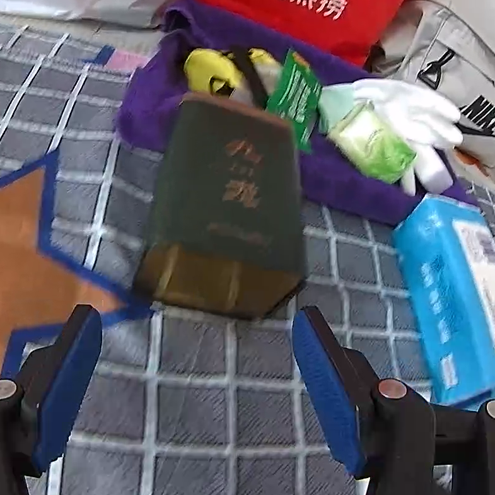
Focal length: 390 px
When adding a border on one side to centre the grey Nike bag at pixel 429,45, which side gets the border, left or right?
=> right
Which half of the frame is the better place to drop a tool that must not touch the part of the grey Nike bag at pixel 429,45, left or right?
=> left
